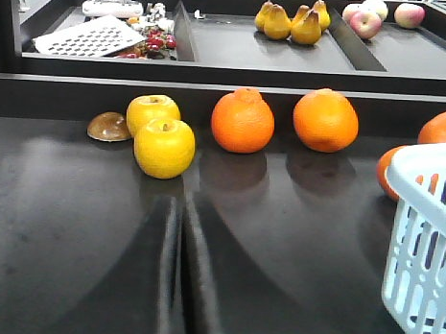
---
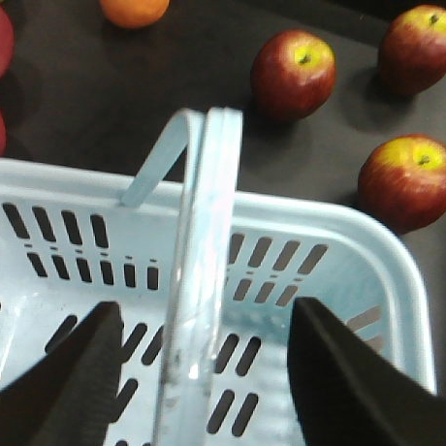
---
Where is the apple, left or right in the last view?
right
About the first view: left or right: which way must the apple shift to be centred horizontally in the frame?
left
